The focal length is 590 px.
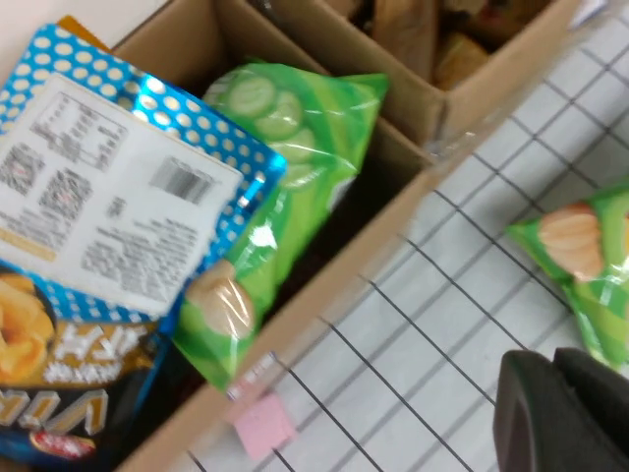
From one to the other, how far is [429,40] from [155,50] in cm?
20.2

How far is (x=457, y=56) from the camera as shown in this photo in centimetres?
46.4

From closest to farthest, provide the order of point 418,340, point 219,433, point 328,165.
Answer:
point 328,165 → point 219,433 → point 418,340

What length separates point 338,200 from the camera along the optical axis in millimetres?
376

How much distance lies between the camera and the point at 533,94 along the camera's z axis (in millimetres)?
532

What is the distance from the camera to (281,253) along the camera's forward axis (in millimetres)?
342

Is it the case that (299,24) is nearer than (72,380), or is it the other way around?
(72,380)

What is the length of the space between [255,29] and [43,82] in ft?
0.509

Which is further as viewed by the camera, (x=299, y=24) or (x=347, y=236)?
(x=347, y=236)

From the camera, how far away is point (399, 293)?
0.488 meters

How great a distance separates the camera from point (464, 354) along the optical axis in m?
0.470

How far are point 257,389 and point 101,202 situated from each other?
17.9cm

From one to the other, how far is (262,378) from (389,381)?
116 millimetres

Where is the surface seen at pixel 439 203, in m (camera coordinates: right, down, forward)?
(0.110, -0.035, 0.509)

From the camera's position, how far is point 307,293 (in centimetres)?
34.2

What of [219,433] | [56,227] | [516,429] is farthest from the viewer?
[219,433]

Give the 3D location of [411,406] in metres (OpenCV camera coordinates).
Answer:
(0.077, 0.126, 0.461)

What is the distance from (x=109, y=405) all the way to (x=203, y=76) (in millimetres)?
261

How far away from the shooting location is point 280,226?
1.105ft

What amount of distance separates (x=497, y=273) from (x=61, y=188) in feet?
1.118

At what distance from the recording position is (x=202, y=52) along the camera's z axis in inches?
17.68

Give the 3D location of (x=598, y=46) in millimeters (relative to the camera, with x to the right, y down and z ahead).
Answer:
(259, -179, 541)

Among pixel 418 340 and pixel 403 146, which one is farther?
pixel 418 340
